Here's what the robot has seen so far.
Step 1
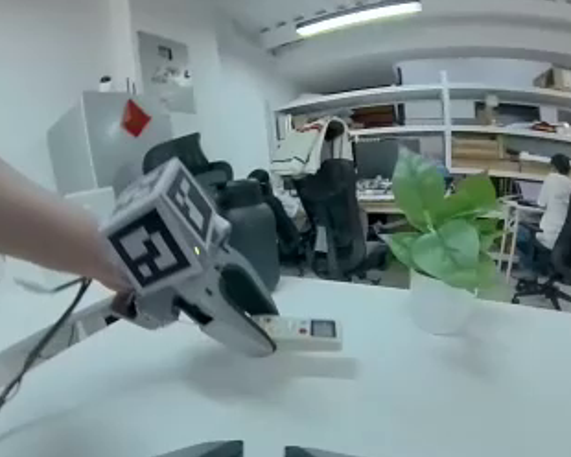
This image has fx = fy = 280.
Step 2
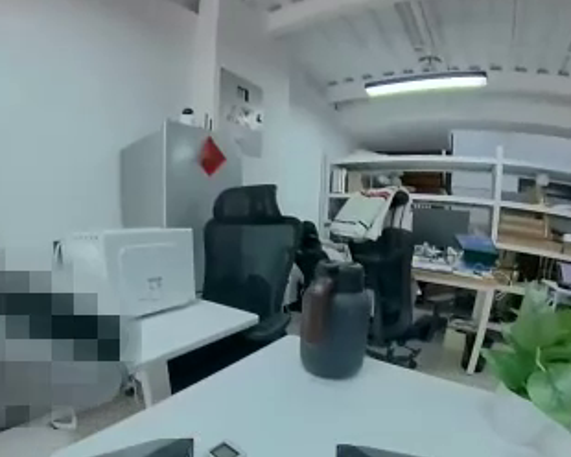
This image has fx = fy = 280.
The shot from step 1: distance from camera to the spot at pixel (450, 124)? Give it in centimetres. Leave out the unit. 252.0
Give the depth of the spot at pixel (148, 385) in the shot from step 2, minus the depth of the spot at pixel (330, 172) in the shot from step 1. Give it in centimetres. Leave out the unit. -91.5
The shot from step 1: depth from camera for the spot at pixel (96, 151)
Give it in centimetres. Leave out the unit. 112.6
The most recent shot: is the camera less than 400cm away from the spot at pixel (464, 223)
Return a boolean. True
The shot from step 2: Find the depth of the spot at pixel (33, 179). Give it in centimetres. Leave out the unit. 112.2
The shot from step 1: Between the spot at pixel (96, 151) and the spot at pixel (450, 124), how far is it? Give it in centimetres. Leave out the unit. 282.9
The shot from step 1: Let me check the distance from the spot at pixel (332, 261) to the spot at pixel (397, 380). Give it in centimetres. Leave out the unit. 133.6
